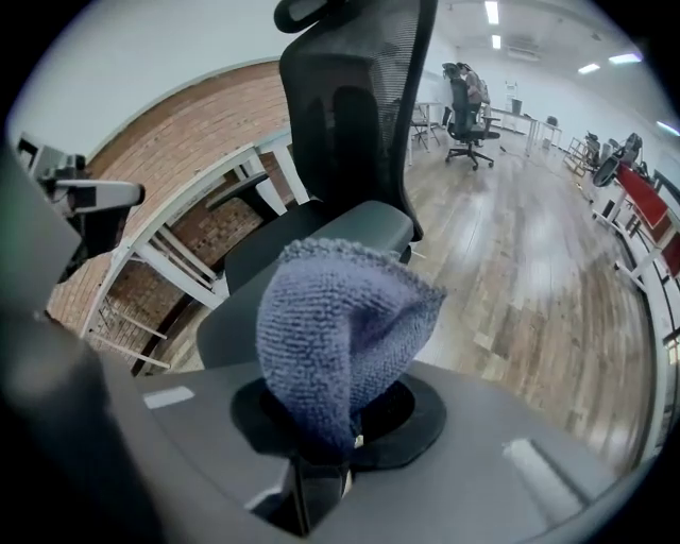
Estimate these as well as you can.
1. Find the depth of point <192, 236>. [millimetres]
1060 mm
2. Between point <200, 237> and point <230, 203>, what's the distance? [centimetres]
39.4 cm
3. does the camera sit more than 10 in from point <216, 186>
Yes
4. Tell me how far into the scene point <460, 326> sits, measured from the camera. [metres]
0.619 m
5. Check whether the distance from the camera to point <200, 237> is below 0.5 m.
No
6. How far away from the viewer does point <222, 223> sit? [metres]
1.206 m
